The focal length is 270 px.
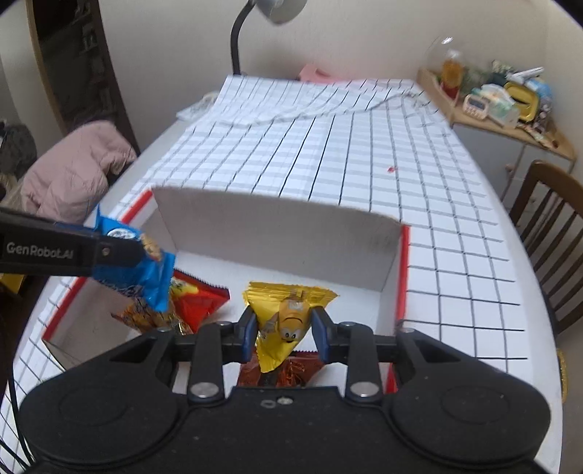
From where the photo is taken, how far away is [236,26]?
1.982 feet

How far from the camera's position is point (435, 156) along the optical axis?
0.49 m

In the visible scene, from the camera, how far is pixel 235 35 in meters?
0.63

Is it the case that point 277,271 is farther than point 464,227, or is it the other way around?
point 464,227

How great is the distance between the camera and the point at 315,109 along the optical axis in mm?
656

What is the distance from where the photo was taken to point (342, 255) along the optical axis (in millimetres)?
273

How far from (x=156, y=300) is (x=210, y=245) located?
0.15 meters

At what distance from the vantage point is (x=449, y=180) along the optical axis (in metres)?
0.43

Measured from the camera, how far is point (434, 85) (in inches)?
25.04

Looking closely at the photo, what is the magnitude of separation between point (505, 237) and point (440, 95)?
0.52 m

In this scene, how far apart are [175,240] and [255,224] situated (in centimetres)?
13.3

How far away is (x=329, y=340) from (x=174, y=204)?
0.26m

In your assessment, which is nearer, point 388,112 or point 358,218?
point 358,218

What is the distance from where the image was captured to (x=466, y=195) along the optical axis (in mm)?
404

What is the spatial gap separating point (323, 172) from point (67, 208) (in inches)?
34.29

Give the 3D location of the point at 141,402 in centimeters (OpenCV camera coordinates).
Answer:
(-3.3, 3.4, 4.7)

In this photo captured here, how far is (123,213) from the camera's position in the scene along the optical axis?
43.2 centimetres

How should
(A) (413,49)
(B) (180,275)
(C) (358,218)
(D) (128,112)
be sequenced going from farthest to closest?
1. (D) (128,112)
2. (A) (413,49)
3. (B) (180,275)
4. (C) (358,218)

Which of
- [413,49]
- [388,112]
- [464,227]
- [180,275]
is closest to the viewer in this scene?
[180,275]

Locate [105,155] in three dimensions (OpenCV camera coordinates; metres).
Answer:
(-0.714, -0.367, 0.849)

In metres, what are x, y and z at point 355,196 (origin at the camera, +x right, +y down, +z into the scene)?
(0.108, -0.082, 0.413)

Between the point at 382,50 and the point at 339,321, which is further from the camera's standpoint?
the point at 382,50

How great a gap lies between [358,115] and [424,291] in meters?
0.53
